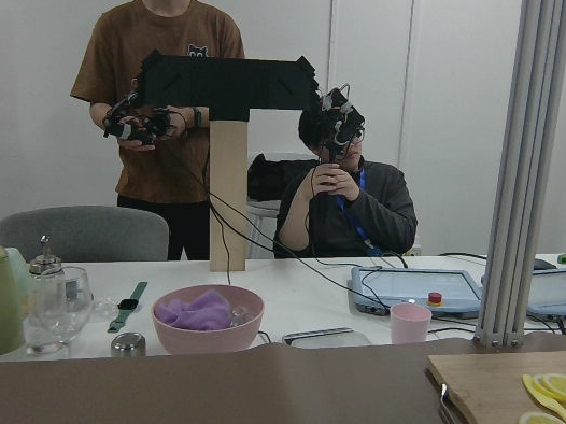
Input: Estimate depth: pixel <342, 159>. Report lengths in meters. Round it. Format: JSON
Output: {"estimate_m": 1.6}
Input: Does pixel <468, 299> lie beyond 0.5 meters of the camera? Format: JSON
Output: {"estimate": true}
Input: Estimate the distance between the camera and pixel <392, 41>. Report lengths in meters. Round it. Format: JSON
Output: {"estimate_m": 2.5}
Input: Compute the depth of pixel <258, 379> in camera coordinates. Report lengths in meters. Round it. Format: JSON
Output: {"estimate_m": 0.7}
Input: Depth to pixel <15, 310>, please. Report lengths in meters. Round it. Format: JSON
Output: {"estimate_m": 0.8}
Input: Can you tell how far pixel <385, 95> is from the camera, in meters? Round it. Format: JSON
Output: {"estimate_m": 2.6}
Input: Say the depth of pixel <1, 59>. Report lengths in meters. Round it. Format: JSON
Output: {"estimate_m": 2.3}
